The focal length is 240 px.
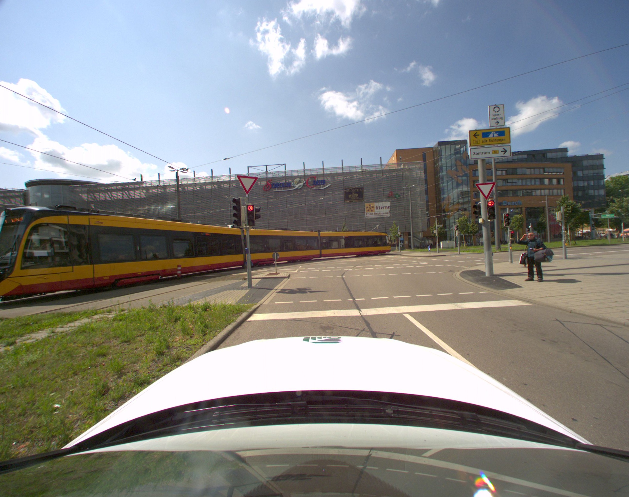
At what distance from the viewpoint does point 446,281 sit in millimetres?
9487

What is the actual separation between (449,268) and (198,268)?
50.1 ft

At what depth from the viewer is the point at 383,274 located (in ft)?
40.2

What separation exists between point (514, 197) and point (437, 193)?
22.4 meters

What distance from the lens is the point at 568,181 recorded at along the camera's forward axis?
71597mm

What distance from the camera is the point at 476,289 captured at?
7618mm

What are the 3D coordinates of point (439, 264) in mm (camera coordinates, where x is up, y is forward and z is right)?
(-1169, 16275, 8316)

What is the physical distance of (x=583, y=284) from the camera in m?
7.02

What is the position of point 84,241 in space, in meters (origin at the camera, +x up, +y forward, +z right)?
(0.23, 9.43, -9.38)

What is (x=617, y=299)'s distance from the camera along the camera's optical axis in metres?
5.34

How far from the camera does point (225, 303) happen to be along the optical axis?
19.1 feet

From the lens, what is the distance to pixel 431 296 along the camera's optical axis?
6880 mm

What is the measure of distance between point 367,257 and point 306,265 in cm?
1068

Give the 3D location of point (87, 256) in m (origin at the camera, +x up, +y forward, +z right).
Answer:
(-0.36, 9.46, -9.32)

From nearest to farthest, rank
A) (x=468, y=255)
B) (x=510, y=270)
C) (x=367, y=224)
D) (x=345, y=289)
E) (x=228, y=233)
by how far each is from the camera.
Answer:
1. (x=345, y=289)
2. (x=510, y=270)
3. (x=228, y=233)
4. (x=468, y=255)
5. (x=367, y=224)

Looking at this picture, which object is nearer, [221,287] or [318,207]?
[221,287]

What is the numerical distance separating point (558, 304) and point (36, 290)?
1563 cm

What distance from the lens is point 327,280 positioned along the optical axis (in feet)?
34.6

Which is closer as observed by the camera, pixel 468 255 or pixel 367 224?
pixel 468 255

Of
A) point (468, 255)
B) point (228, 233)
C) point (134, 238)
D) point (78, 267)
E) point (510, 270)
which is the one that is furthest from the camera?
point (468, 255)

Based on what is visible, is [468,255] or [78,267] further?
[468,255]

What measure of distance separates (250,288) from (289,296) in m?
2.25

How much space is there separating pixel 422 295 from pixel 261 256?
16439mm
